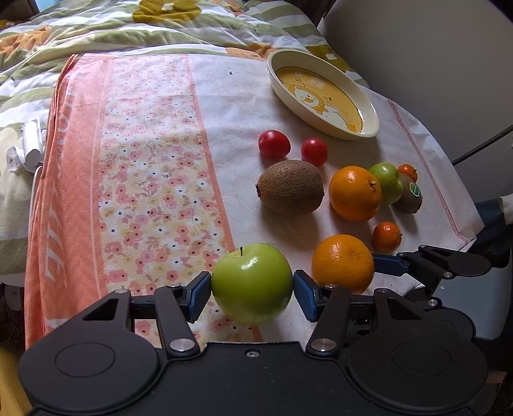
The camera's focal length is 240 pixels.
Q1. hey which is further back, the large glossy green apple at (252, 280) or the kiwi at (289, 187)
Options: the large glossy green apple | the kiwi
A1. the kiwi

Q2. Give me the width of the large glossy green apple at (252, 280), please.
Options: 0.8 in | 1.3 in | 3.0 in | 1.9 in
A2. 1.9 in

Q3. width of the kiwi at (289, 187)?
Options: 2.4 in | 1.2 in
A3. 2.4 in

